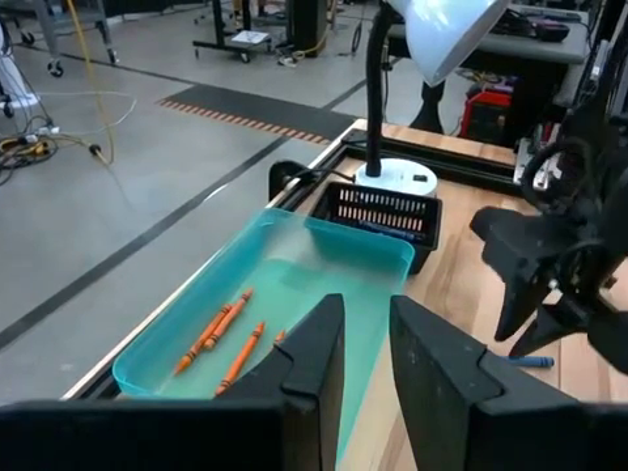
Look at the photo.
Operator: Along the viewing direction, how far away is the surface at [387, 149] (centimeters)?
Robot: 75.8 centimeters.
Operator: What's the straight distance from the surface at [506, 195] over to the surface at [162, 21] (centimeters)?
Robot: 567.2 centimeters.
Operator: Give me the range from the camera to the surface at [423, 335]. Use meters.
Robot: 0.080 meters.
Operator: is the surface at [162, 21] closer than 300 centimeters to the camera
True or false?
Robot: False.
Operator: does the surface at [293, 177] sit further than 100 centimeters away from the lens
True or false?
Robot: False.
